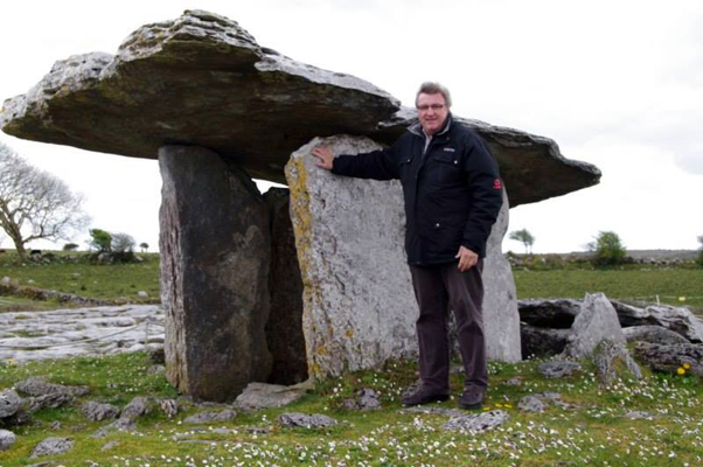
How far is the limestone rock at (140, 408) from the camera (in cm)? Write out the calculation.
Edges: (120, 413), (154, 402)
Actual size ~ 41.8 cm
Size in pixels = sqrt((154 - 120)**2 + (413 - 402)**2) = 36 px
Focal length ~ 740 px
Depth = focal length * actual size / size in pixels = 740 * 41.8 / 36 = 859.2 cm
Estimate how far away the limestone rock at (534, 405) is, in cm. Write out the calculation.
Edges: (517, 405), (546, 405)
Actual size ~ 31.8 cm
Size in pixels = 546 - 517 = 29 px
Depth = focal length * actual size / size in pixels = 740 * 31.8 / 29 = 811.4 cm
